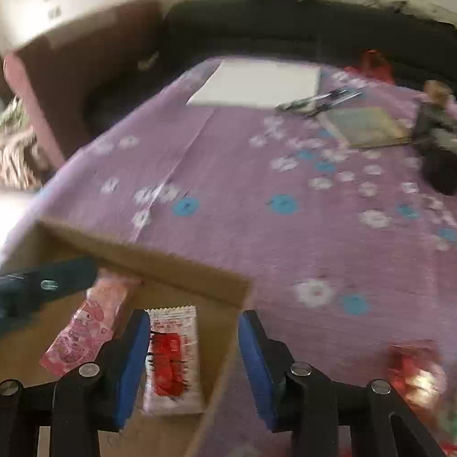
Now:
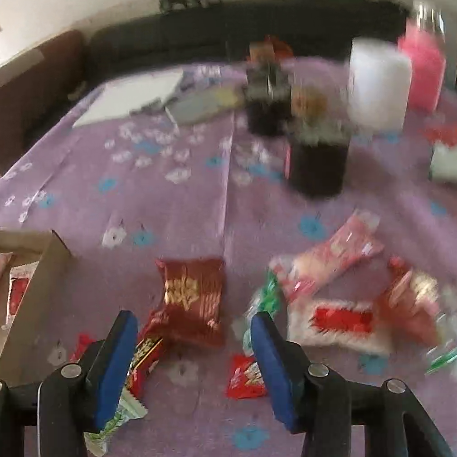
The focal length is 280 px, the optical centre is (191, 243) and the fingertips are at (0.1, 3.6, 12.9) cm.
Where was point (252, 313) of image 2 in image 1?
out of view
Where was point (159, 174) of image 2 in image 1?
[350, 210]
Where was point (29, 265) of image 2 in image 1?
[174, 311]
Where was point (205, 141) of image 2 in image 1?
[385, 178]
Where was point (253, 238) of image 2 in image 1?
out of view
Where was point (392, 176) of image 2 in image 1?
out of view
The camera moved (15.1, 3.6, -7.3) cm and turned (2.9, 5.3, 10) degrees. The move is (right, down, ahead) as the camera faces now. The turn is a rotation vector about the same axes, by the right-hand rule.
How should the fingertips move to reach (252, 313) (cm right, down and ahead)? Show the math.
In image 1: out of view, so can't triangulate
Depth by eye ≈ 18.9 cm
Right of the camera ≈ 4.3 cm
Down from the camera ≈ 4.9 cm
From the fingertips = (right, down, depth) - fingertips = (4.3, 4.9, 18.9) - (0.1, 3.6, 12.9) = (4.2, 1.3, 6.0) cm
If I closed now, would that point be between the fingertips? no
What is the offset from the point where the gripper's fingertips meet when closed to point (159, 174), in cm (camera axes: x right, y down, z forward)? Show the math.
In image 1: (350, 210)
Lens distortion: too large to triangulate
Depth by eye ≈ 30.6 cm
Right of the camera ≈ -3.5 cm
Down from the camera ≈ -7.8 cm
From the fingertips = (right, down, depth) - fingertips = (-3.5, -7.8, 30.6) - (0.1, 3.6, 12.9) = (-3.6, -11.4, 17.7) cm
If I closed now, would that point be between the fingertips? no
